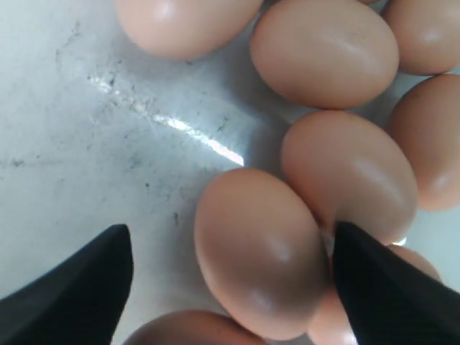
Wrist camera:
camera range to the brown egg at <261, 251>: 105mm
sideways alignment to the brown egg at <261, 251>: Right: 8mm
